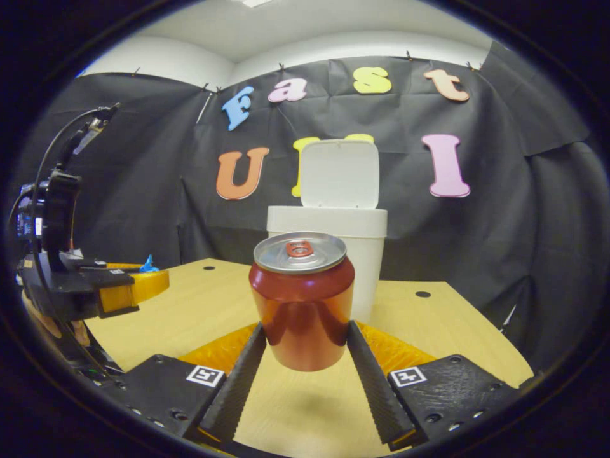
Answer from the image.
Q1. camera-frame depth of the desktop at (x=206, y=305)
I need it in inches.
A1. 18.8 inches

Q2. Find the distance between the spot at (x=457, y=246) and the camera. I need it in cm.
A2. 60.3 centimetres

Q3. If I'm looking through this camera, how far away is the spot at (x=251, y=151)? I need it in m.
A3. 0.917 metres

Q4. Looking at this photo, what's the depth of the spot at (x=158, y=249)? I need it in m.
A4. 0.909 metres

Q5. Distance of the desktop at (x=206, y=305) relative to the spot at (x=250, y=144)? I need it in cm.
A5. 85.1 centimetres

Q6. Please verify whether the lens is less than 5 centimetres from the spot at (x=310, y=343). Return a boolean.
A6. false

